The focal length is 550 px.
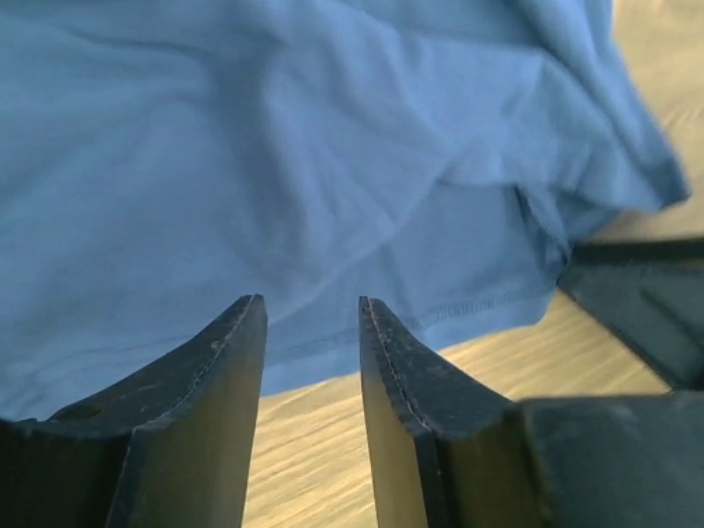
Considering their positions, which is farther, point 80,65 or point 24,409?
point 24,409

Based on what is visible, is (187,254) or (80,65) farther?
(187,254)

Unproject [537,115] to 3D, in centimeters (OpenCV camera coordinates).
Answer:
(8.4, -6.8, 25.0)

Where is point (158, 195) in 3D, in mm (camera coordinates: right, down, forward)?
(-73, -26, 204)

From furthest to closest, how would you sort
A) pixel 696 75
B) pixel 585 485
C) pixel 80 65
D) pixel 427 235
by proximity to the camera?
pixel 696 75 → pixel 427 235 → pixel 80 65 → pixel 585 485

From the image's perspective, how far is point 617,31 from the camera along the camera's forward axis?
11.27 inches

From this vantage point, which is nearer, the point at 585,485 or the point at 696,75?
the point at 585,485

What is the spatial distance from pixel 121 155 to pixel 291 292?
0.087 meters

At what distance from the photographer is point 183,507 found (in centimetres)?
8.5

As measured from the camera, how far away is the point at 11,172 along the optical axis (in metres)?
0.180

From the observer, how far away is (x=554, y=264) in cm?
30.6

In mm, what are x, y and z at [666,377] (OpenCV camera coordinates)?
(139, 50, 248)

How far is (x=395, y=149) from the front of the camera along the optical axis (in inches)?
7.90

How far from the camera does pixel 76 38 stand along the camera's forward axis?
0.178 meters

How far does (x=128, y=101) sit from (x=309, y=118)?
6.5 centimetres

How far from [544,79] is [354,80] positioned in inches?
3.75

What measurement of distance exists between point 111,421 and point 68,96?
0.152m

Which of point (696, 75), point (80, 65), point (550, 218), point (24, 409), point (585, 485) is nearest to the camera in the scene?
point (585, 485)

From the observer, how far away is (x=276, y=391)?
0.819ft

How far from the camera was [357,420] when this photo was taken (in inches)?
10.86

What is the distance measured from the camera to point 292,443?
262mm

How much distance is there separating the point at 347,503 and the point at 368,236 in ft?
0.503

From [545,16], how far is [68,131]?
18.7 centimetres
